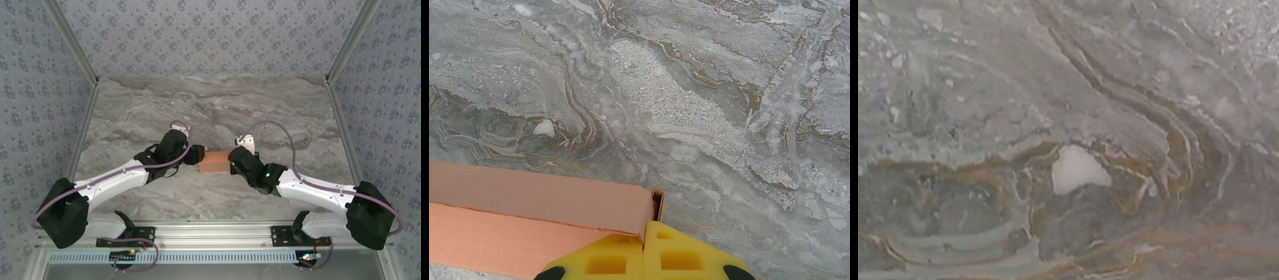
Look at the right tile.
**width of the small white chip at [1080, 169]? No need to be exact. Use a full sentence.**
To fit around the small white chip at [1080, 169], the fingers should spread 19 mm.

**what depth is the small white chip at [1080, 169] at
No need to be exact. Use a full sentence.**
The depth at the small white chip at [1080, 169] is 223 mm.

